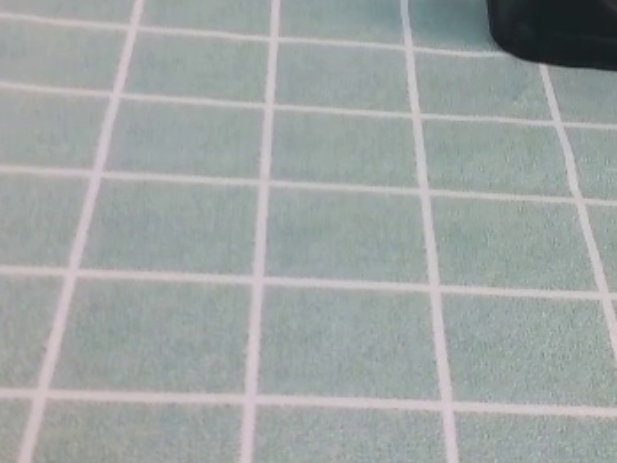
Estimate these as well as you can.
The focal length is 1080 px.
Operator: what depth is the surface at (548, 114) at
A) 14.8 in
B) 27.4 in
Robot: A)
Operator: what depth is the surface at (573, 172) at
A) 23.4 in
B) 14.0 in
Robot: B)
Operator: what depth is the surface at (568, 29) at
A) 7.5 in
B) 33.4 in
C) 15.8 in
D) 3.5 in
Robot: C)
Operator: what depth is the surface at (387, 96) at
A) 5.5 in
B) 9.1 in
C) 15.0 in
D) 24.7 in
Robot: C)
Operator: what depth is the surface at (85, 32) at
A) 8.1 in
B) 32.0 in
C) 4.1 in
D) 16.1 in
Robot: D)
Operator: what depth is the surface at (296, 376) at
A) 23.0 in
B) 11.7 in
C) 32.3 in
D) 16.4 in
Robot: B)
